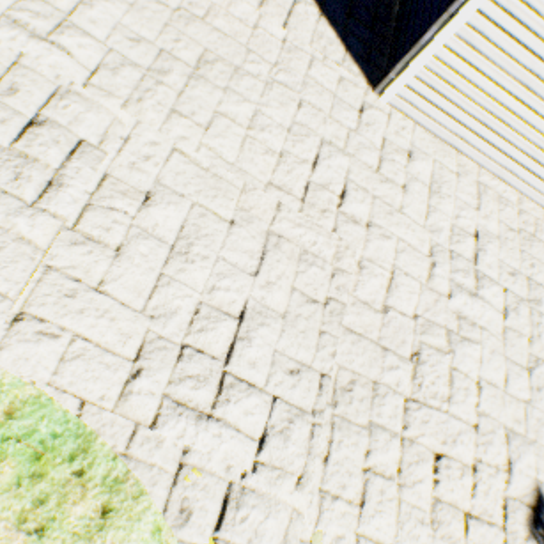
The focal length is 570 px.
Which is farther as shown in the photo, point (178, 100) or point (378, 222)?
point (378, 222)

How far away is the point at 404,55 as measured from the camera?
663 cm

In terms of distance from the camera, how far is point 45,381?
12.3 ft

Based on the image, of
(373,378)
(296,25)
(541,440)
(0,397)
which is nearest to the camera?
(0,397)

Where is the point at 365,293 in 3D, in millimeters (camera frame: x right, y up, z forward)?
(915, -204, 5526)

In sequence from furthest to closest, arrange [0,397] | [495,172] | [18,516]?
[495,172], [0,397], [18,516]

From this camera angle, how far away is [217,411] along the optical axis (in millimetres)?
4239

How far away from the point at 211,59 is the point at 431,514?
190 inches

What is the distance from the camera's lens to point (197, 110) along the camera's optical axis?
216 inches

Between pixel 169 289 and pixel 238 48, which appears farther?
pixel 238 48

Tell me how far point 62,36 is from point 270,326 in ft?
10.5

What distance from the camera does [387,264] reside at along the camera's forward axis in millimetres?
5849

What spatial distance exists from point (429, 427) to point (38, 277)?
11.7 ft

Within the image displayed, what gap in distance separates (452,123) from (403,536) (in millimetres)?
4909

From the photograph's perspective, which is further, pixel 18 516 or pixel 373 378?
pixel 373 378

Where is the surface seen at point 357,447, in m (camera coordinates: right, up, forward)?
(0.70, -1.45, 4.70)

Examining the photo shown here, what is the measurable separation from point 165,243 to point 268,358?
127cm

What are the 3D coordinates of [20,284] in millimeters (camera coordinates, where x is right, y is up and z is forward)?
(-1750, -84, 3948)

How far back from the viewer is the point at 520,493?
17.6 ft

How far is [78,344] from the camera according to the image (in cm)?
396

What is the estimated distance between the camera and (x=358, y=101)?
6867 millimetres

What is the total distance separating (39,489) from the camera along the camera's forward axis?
137 inches

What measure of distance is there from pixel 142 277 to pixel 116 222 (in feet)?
1.66
